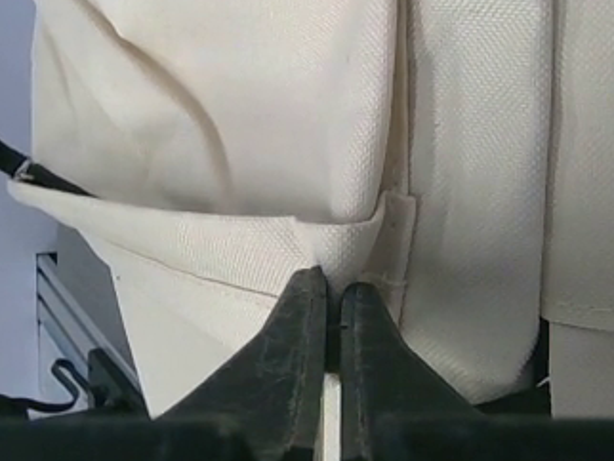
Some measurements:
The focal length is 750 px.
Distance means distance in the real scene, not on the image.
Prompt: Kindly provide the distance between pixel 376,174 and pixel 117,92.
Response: Approx. 4.7in.

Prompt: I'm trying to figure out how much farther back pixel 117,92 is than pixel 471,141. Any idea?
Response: Approx. 3.8in.

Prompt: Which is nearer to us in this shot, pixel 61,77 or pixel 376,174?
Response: Pixel 376,174.

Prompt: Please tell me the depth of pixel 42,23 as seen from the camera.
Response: Approx. 10.7in.

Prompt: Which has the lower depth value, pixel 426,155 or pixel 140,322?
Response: Pixel 426,155.

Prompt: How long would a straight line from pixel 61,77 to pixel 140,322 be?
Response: Approx. 3.7in.

